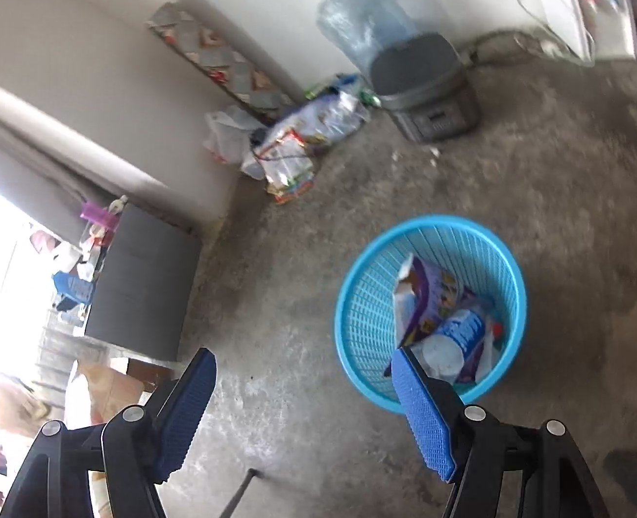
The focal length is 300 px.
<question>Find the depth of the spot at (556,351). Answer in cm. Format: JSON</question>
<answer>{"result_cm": 34.9}</answer>
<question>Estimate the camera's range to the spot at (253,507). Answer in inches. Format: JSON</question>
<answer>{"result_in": 21.8}</answer>
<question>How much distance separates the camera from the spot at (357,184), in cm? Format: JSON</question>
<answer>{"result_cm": 79.9}</answer>
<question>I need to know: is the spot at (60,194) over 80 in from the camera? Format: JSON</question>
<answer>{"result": false}</answer>
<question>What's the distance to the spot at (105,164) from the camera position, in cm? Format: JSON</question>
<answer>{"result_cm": 95.8}</answer>
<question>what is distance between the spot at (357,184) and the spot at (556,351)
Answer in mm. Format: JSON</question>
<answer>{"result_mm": 626}</answer>
